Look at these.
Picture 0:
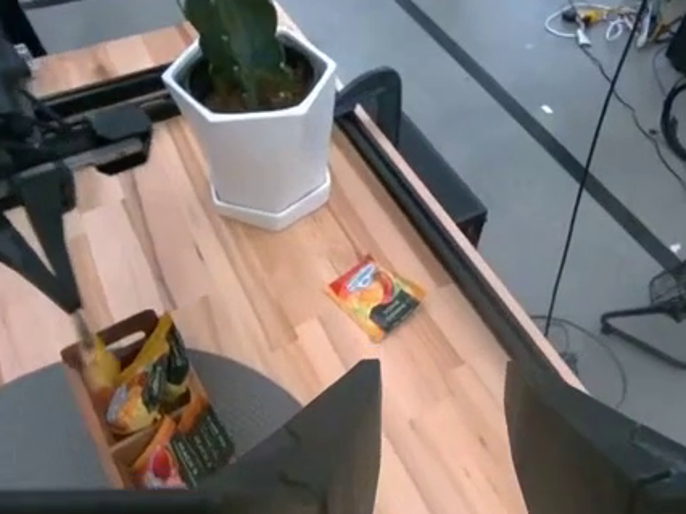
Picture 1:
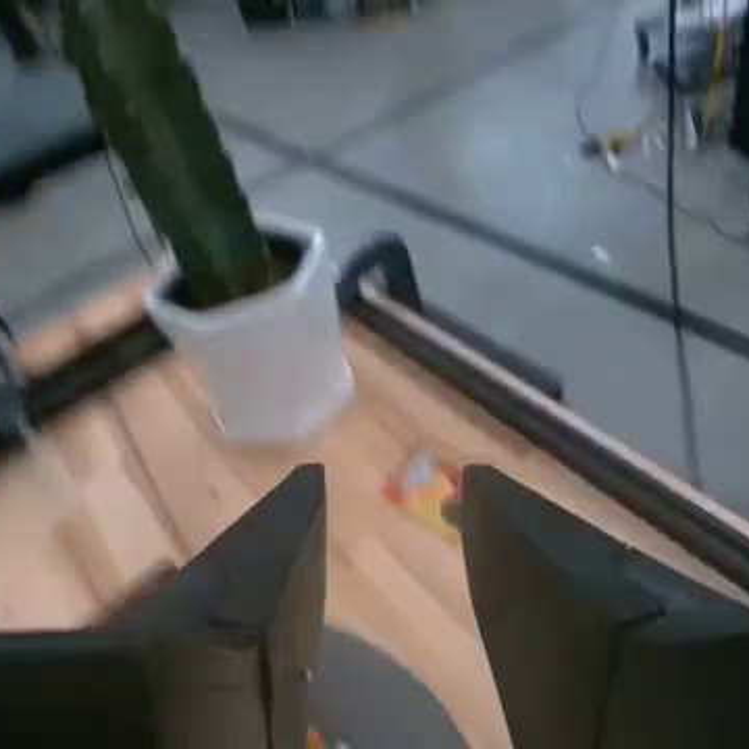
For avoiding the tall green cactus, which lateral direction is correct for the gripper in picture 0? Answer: right
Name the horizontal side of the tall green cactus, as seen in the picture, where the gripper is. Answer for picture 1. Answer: right
